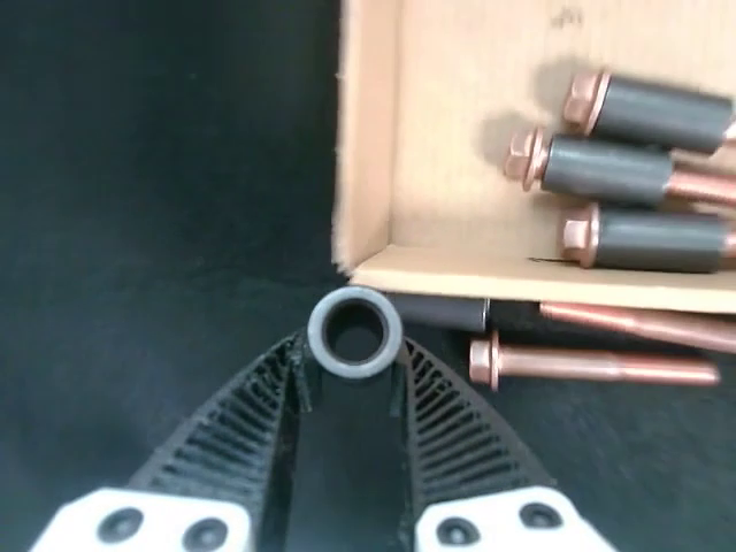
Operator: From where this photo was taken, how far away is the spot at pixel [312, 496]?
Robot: The camera sees the spot at pixel [312, 496] at a depth of 23.2 centimetres.
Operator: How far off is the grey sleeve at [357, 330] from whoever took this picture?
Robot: From the viewpoint of this photo, the grey sleeve at [357, 330] is 12.5 centimetres away.
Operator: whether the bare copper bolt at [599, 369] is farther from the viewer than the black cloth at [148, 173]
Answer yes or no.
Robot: No.
